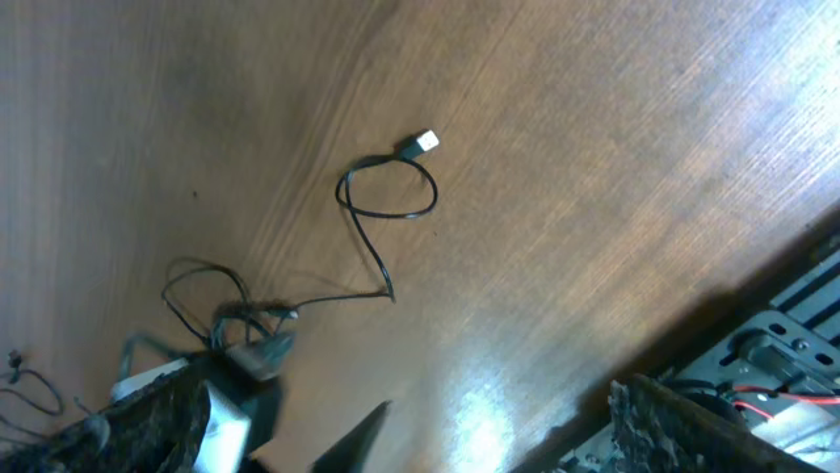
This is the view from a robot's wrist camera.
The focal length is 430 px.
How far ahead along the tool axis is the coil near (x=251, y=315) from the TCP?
12.4 in.
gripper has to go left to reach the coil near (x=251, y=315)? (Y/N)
Y.
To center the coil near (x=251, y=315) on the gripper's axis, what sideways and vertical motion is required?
7.2 in to the left and 8.0 in down.
